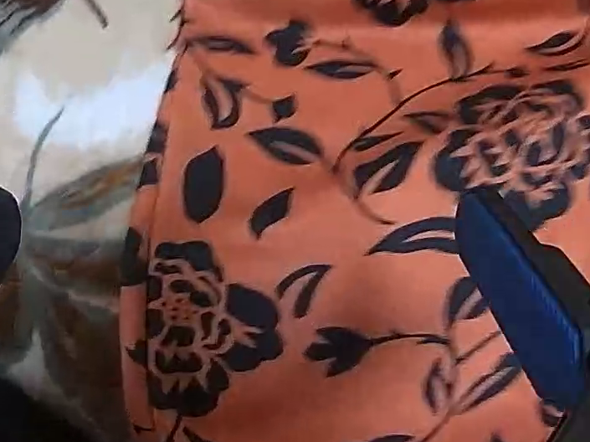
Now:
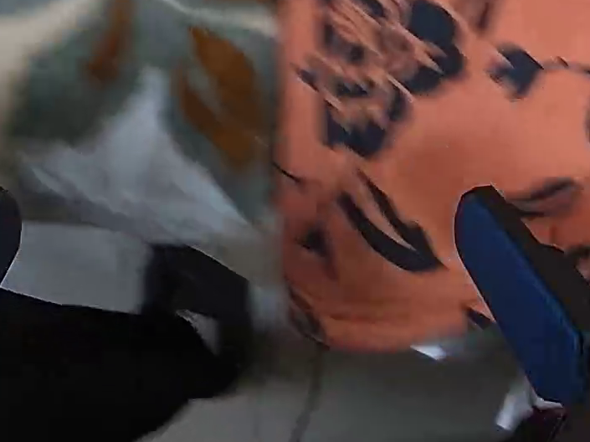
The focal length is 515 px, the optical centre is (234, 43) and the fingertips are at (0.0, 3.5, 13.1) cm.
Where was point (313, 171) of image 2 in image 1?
[151, 425]
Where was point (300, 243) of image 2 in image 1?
out of view
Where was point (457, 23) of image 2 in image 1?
[278, 307]
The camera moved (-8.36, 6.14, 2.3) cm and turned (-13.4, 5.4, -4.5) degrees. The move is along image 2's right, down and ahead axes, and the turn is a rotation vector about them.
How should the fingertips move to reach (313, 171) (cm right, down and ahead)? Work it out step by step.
Match in image 1: (151, 425)
Lens distortion: too large to triangulate
Depth ≈ 15.7 cm
Right of the camera = (x − centre x) × depth ÷ focal length = (313 − 234) × 15.7 ÷ 515 = 2.4 cm
Down from the camera = (y − centre y) × depth ÷ focal length = (171 − 43) × 15.7 ÷ 515 = 3.9 cm
From the fingertips = (right, down, depth) − fingertips = (2.4, 3.9, 15.7) − (0.0, 3.5, 13.1) = (2.4, 0.4, 2.6) cm
Between the fingers? no
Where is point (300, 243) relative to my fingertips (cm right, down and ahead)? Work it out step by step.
Match in image 1: out of view, so can't triangulate
Depth ≈ 15.6 cm
Right of the camera ≈ 2.1 cm
Down from the camera ≈ 6.4 cm
From the fingertips = (right, down, depth) − fingertips = (2.1, 6.4, 15.6) − (0.0, 3.5, 13.1) = (2.1, 2.9, 2.5) cm
Between the fingers? no
